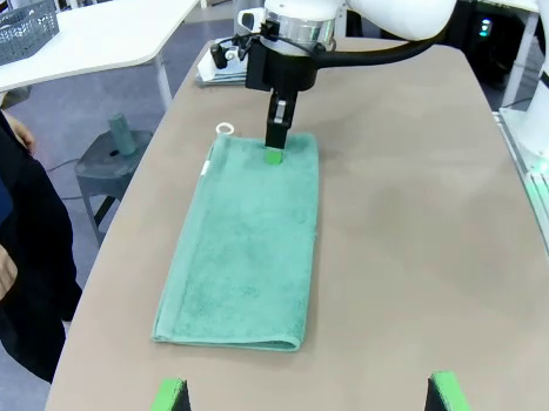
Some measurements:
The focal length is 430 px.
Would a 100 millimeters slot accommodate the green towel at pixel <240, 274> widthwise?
no
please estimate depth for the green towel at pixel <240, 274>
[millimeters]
around 500 millimeters
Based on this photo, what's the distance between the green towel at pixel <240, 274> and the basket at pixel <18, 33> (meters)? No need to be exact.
around 1.15 meters
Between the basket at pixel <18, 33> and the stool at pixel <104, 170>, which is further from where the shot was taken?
the stool
